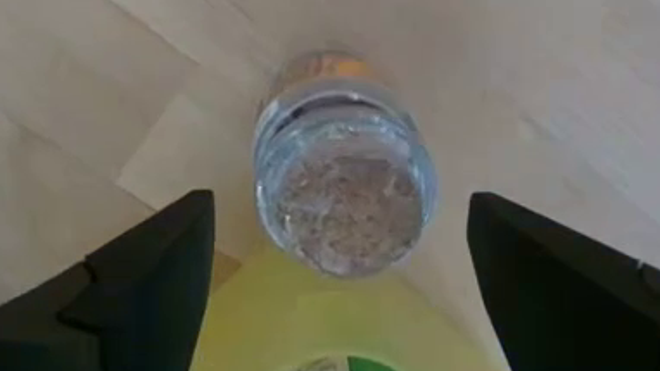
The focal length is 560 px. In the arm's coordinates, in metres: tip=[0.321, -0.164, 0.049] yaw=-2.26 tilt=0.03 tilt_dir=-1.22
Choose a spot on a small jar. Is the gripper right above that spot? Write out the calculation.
Small jar: pixel (344, 180)
Going straight down, the gripper lands at: (347, 212)
Offset right in the image ≈ -0.001 m
Offset up in the image ≈ 0.007 m
Image right, in the arm's axes = (cos(yaw), sin(yaw)) = (cos(-2.26), sin(-2.26)) = (-0.636, -0.772)
Image up, in the arm's axes = (-sin(yaw), cos(yaw)) = (0.772, -0.636)
Move = offset right × image right + offset up × image up = -0.001 × (-0.636, -0.772) + 0.007 × (0.772, -0.636) = (0.006, -0.004) m
Target = tip + move = (0.321, -0.164) + (0.006, -0.004) = (0.327, -0.168) m
Distance to move = √(0.006² + (-0.004)²) = 0.007 m
Lined up (within 0.02 m)? 0.007 < 0.02, so yes
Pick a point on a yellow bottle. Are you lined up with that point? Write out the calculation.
Yellow bottle: pixel (298, 349)
Going straight down, the gripper lands at: (347, 212)
Offset right in the image ≈ -0.010 m
Offset up in the image ≈ -0.034 m
Image right, in the arm's axes = (cos(yaw), sin(yaw)) = (cos(-2.26), sin(-2.26)) = (-0.636, -0.772)
Image up, in the arm's axes = (-sin(yaw), cos(yaw)) = (0.772, -0.636)
Move = offset right × image right + offset up × image up = -0.010 × (-0.636, -0.772) + (-0.034) × (0.772, -0.636) = (-0.020, 0.029) m
Target = tip + move = (0.321, -0.164) + (-0.020, 0.029) = (0.301, -0.135) m
Distance to move = √((-0.020)² + 0.029²) = 0.035 m
Lined up (within 0.02 m)? 0.035 ≥ 0.02, so no
